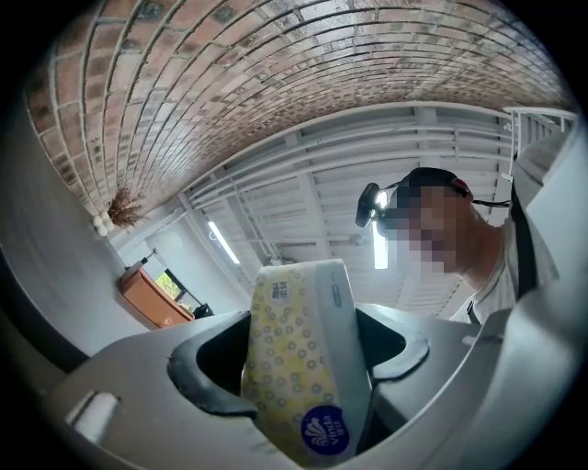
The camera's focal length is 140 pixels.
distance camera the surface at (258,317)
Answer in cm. 8.2
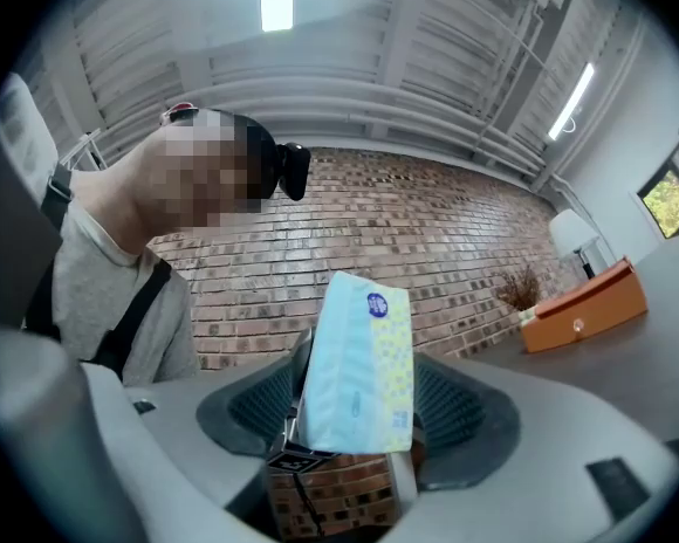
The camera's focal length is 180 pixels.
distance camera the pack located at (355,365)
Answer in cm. 9.0
